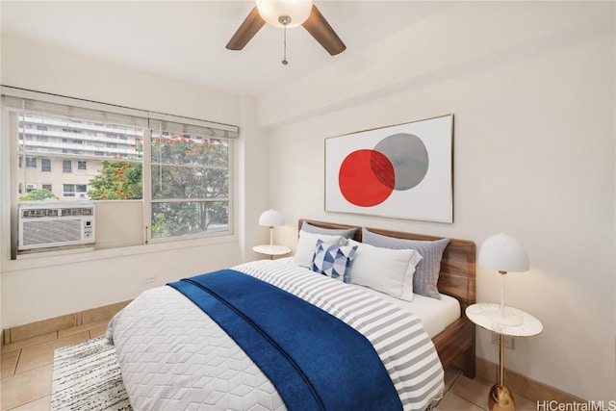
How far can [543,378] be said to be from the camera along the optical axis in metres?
1.80

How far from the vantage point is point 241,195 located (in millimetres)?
3779

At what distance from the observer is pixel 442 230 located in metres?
2.26

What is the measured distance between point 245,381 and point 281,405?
0.17 meters

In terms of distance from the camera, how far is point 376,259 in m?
2.15

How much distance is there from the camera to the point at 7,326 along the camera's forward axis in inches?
94.5

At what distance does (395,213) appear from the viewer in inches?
99.5

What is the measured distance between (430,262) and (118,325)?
218 cm

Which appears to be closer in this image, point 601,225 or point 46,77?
point 601,225

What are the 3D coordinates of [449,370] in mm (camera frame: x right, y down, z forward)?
(1090, 1264, 2145)

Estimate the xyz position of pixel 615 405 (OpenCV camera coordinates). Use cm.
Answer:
(173, 113, 157)

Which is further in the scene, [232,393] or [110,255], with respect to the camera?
[110,255]

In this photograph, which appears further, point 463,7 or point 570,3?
point 463,7

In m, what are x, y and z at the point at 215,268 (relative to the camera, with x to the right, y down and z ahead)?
(-1.21, 0.82, 3.64)

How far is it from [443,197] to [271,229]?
2033 mm

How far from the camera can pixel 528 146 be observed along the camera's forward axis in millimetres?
1834

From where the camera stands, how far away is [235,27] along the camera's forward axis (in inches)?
86.4

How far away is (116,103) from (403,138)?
9.29ft

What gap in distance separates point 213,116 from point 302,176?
4.42 ft

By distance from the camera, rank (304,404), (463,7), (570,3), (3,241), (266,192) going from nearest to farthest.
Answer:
(304,404)
(570,3)
(463,7)
(3,241)
(266,192)

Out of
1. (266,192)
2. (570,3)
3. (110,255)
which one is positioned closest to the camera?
(570,3)

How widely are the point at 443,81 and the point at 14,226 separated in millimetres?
3813

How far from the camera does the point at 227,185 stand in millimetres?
3822
